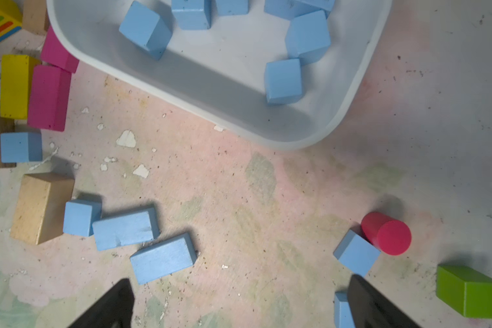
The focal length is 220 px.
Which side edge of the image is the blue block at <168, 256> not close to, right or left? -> right
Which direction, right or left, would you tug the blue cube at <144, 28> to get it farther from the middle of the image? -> left
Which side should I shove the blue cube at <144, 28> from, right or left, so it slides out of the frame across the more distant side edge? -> left
